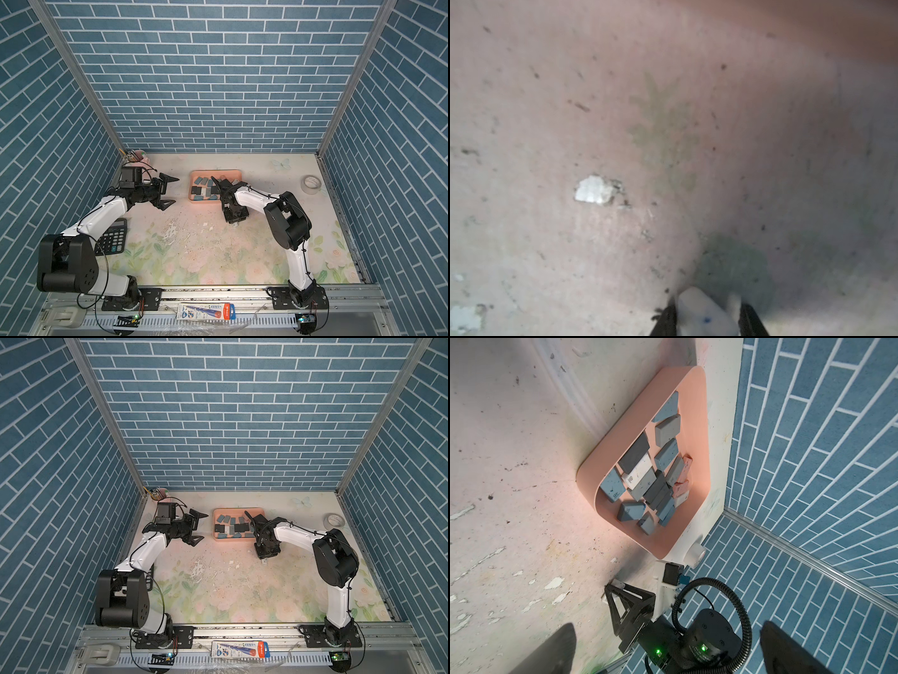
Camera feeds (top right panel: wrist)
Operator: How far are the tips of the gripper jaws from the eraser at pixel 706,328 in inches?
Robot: 0.6
